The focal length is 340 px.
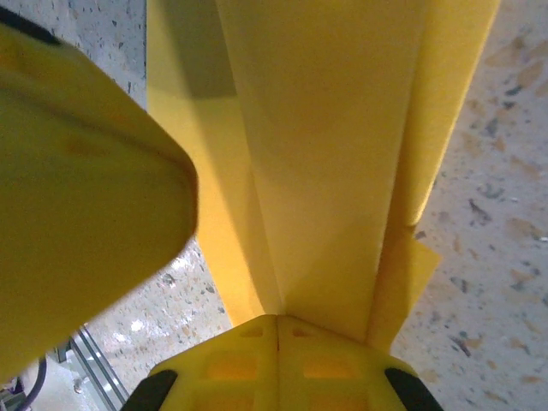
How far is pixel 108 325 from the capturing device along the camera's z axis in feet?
0.670

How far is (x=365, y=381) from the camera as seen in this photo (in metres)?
0.059

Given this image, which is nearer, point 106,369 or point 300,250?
point 300,250

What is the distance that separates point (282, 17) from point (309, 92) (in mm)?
16

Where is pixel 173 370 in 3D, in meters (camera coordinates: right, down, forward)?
(-0.019, 0.031, 0.064)

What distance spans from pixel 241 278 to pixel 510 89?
0.255 ft

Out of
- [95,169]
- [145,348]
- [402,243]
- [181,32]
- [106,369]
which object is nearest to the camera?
[95,169]

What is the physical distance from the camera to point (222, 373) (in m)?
0.070

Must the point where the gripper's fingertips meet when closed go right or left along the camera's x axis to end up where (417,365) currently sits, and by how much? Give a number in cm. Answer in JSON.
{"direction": "right", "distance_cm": 2.8}

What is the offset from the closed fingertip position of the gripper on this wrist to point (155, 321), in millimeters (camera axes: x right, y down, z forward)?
(-56, 17, 60)

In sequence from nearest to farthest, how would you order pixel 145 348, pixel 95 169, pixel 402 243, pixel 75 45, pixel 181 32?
1. pixel 95 169
2. pixel 402 243
3. pixel 181 32
4. pixel 75 45
5. pixel 145 348

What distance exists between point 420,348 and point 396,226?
0.084 feet

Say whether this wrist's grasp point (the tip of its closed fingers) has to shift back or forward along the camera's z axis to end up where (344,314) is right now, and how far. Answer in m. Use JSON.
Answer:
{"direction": "back", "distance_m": 0.017}

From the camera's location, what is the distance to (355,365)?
6.5cm

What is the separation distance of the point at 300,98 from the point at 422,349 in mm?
57

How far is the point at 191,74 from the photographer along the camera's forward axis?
0.092 m

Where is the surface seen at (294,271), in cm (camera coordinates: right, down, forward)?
(0.5, 1.5, 8.1)

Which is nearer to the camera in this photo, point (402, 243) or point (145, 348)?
point (402, 243)

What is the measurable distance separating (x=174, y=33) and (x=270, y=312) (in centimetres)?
8.2

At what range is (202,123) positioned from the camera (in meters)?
0.094

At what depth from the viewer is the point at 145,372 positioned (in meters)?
0.179

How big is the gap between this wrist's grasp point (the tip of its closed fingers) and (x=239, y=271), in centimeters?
2.1

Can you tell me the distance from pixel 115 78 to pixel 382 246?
11.6cm

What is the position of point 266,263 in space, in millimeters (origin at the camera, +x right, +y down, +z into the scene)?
(-2, 14, 89)

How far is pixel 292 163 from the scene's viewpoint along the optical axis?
0.245 feet

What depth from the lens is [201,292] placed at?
0.119 metres
